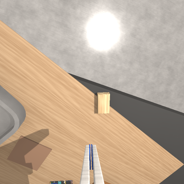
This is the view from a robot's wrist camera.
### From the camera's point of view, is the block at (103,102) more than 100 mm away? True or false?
true

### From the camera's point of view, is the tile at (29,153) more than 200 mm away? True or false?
true

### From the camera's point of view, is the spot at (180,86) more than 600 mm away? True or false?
true

